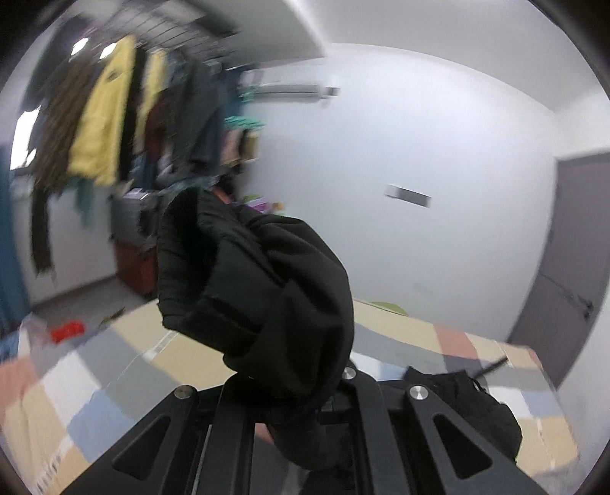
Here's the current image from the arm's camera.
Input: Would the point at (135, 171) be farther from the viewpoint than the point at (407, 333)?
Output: Yes
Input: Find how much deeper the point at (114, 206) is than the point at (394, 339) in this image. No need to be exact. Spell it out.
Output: Sixty-four centimetres
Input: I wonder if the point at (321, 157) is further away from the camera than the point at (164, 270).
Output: Yes
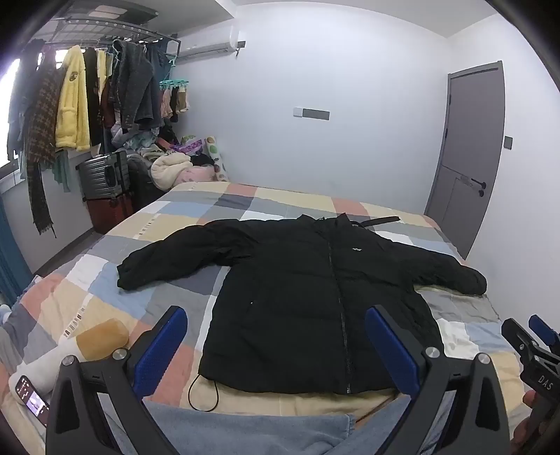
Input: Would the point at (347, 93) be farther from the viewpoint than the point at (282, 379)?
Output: Yes
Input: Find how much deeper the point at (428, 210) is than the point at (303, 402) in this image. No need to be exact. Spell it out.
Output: One hundred fifty-nine centimetres
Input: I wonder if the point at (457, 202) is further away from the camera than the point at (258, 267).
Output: Yes
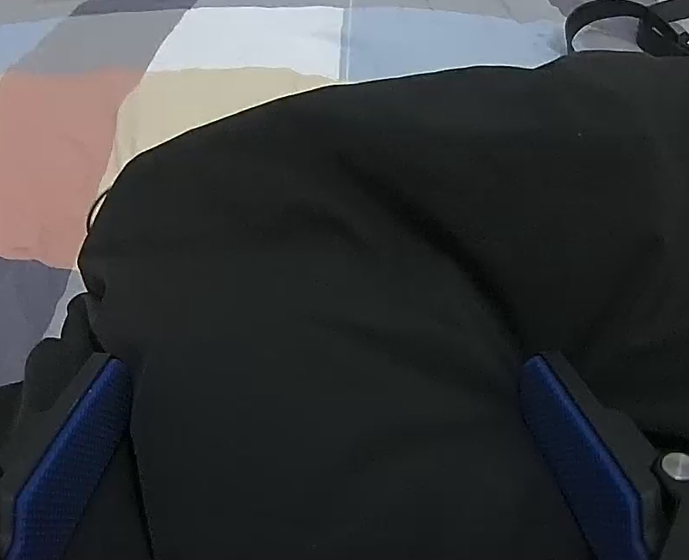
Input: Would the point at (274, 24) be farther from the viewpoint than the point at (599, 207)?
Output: Yes
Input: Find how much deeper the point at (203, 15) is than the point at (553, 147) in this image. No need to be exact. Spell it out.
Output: Forty centimetres
